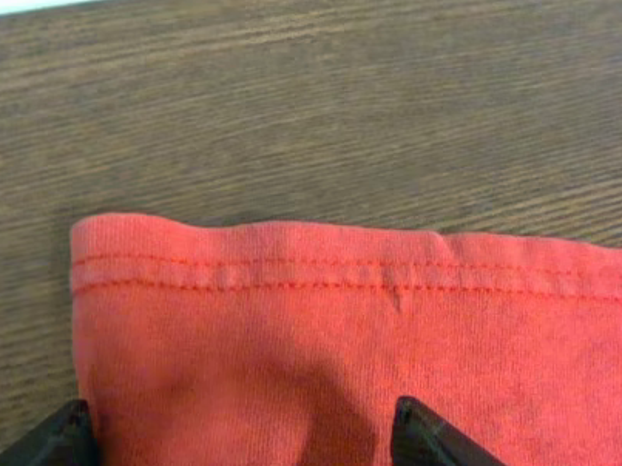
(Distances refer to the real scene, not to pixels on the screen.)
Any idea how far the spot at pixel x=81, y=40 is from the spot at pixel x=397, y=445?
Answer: about 0.13 meters
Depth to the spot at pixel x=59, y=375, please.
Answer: about 0.10 meters
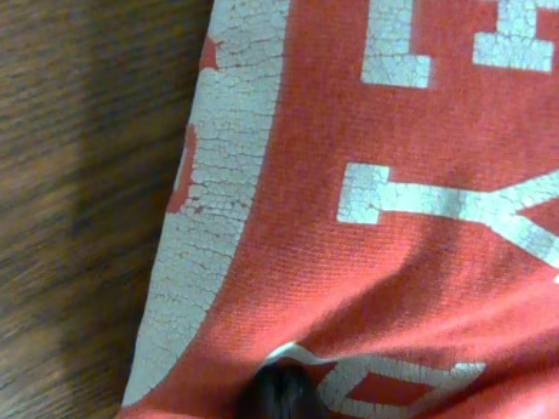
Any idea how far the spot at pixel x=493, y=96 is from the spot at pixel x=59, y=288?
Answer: about 0.08 meters
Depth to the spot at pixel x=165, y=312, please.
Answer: about 0.08 meters
